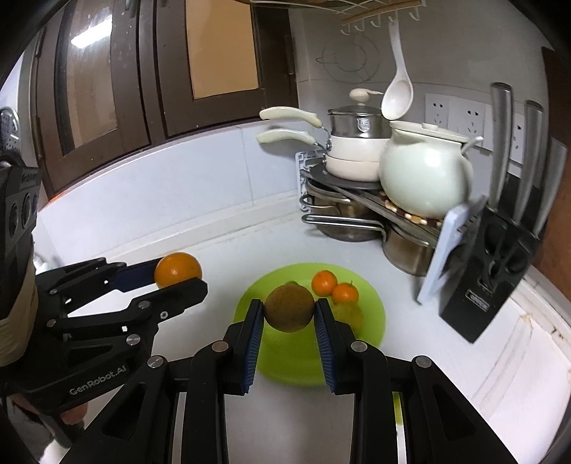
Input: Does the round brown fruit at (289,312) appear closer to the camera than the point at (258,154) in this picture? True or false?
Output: True
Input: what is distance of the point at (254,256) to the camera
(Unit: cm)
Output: 46.0cm
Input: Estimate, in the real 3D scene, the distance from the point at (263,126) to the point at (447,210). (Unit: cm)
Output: 41.9cm
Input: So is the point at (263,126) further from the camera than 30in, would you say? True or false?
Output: False
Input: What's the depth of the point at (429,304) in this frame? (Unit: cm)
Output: 30.5cm
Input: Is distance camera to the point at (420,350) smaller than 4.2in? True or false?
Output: False
